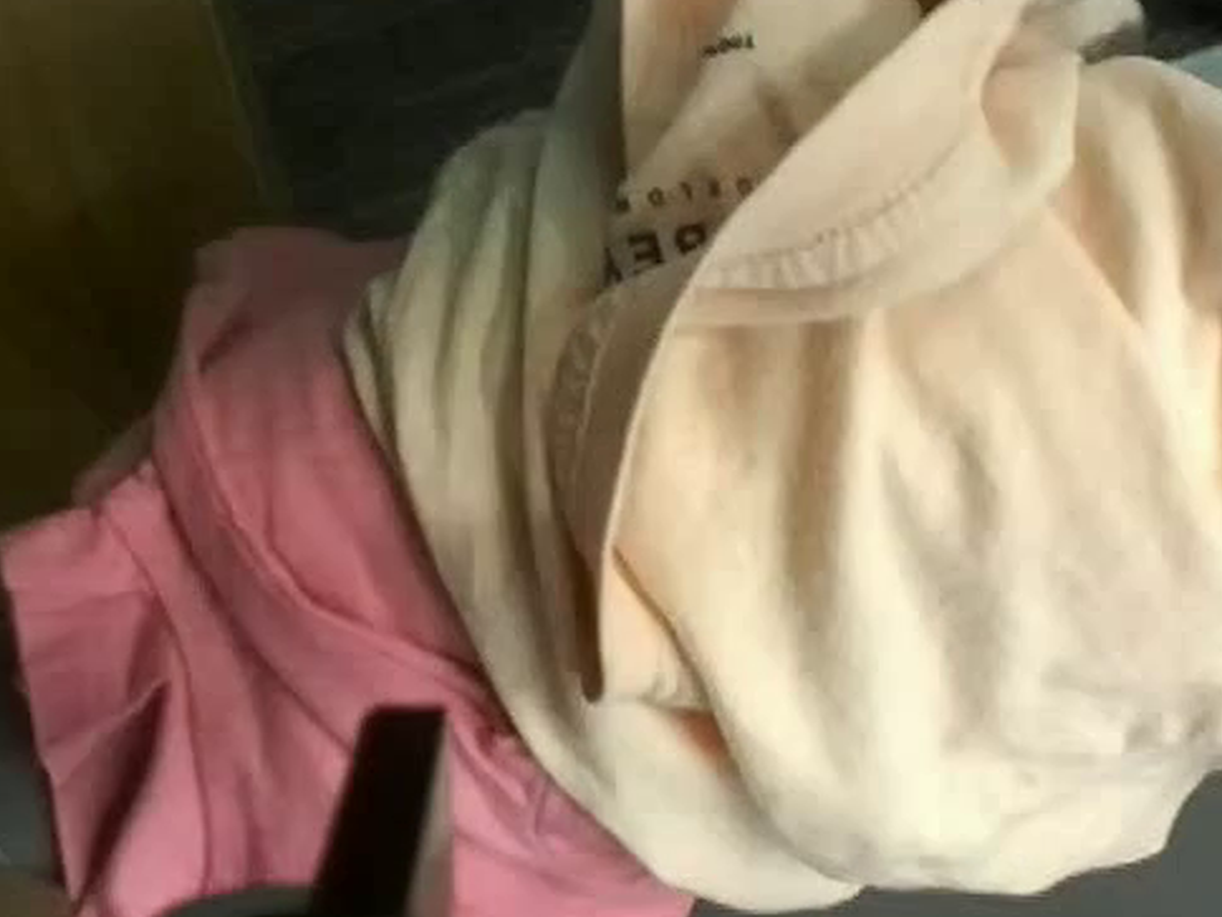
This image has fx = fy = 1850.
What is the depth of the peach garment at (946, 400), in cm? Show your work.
Real span: about 15.9 cm
Endpoints: (585, 804), (1220, 95)
Span in pixels = sqrt((1220 - 585)^2 + (804 - 95)^2) = 952 px
Distance = focal length * real span / span in pixels = 1850 * 15.9 / 952 = 30.9 cm
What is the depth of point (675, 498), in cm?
30.1
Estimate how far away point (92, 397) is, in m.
0.681
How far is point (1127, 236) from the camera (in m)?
0.298
